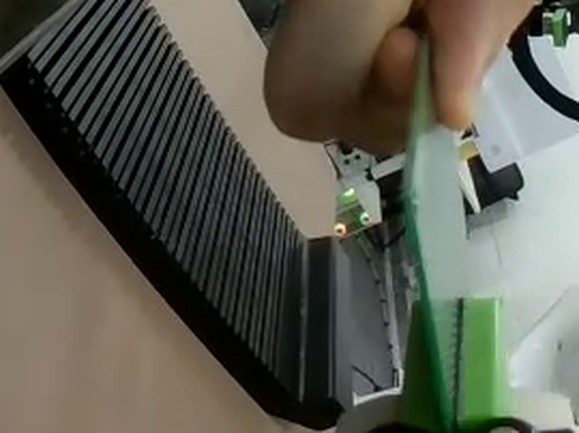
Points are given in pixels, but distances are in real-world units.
distance between pixel <119, 123> and pixel <179, 41> ... 18cm.
pixel <28, 299> range from camera ... 35cm.
depth of pixel <179, 41> ... 60cm.
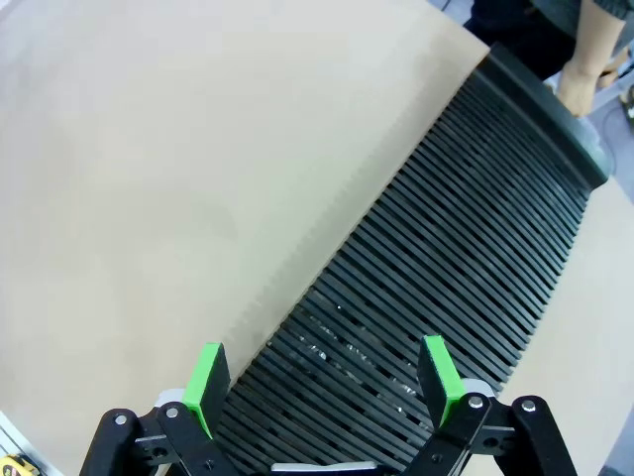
distance between pixel <261, 129> and pixel <193, 294> ... 14cm.
the rack located at <436, 288> range from camera ... 25cm.
depth of pixel <193, 294> ... 25cm.
